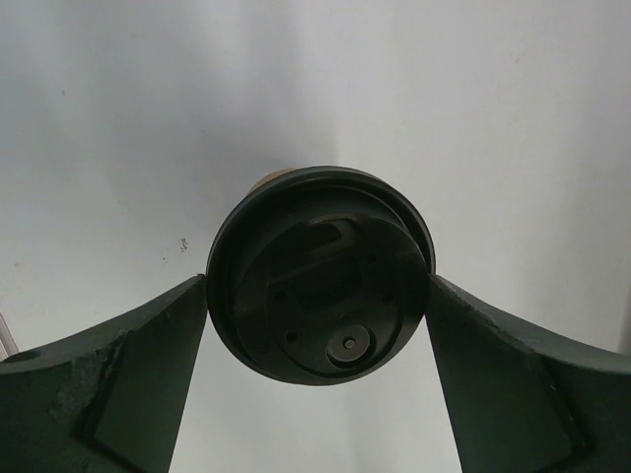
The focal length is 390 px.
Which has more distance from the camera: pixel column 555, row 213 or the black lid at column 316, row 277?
pixel column 555, row 213
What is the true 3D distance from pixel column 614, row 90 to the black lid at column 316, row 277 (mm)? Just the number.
256
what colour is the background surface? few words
white to pale grey
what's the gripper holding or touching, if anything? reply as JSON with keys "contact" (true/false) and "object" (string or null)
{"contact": true, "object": "round black lid or cap"}
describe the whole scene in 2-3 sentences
A round, glossy black object that looks like a lid or cap sits between two dark gripper fingers. Behind it is a plain pale surface with a few small dark specks. A sliver of something tan shows just behind the top edge of the round object.
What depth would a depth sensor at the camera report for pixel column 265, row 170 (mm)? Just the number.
220
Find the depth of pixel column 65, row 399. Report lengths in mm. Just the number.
67
